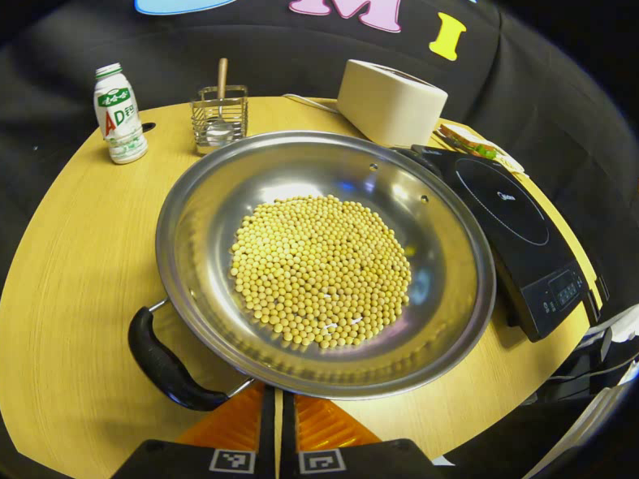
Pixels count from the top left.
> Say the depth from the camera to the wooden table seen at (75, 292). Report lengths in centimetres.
Depth: 16.6 cm.
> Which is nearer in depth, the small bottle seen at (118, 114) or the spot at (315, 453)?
The spot at (315, 453), by the look of it.
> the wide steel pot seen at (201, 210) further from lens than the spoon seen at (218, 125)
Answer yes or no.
No.
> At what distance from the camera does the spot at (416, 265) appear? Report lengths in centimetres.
Estimated at 24.7 cm.
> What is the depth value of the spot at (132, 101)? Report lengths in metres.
Somewhere near 0.260 m.
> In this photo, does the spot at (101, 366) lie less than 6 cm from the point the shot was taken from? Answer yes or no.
No.
